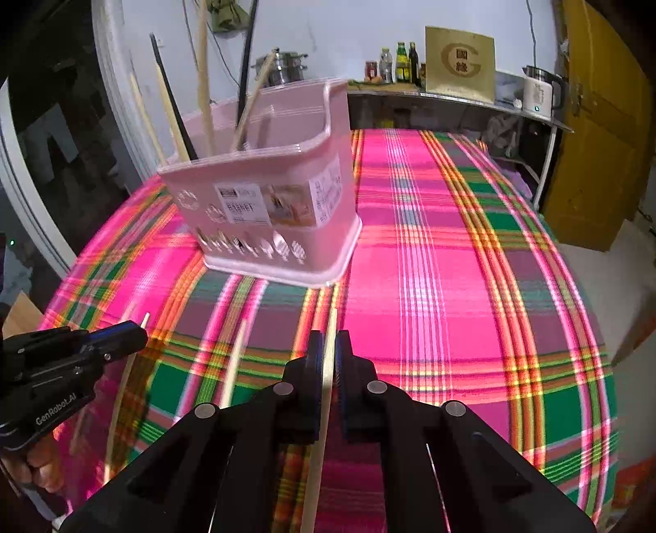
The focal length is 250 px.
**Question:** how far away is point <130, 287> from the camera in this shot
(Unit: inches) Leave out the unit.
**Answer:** 9.2

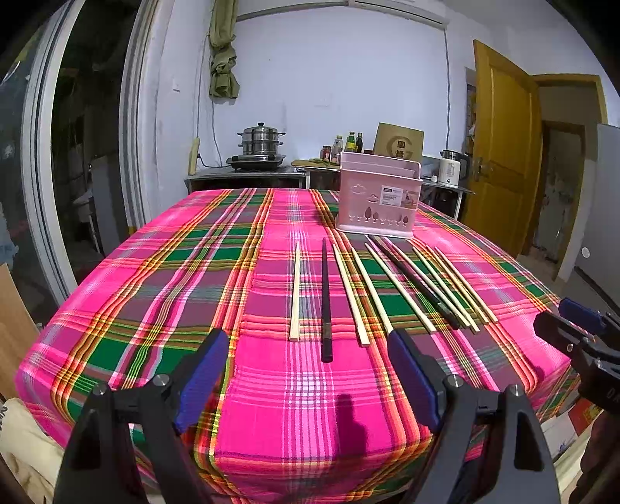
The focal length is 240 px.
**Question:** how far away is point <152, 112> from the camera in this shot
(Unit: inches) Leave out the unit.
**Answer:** 32.0

